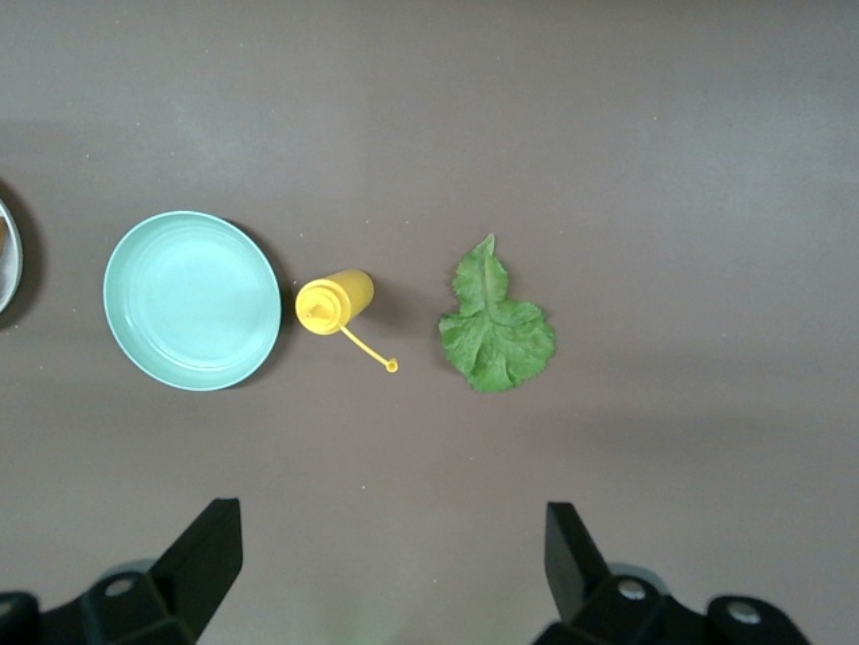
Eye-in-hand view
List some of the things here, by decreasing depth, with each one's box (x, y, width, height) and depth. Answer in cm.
1. turquoise plate: [103, 211, 179, 180]; 58.3 cm
2. green leaf: [439, 234, 117, 158]; 57.1 cm
3. yellow squeeze bottle: [295, 269, 104, 105]; 42.7 cm

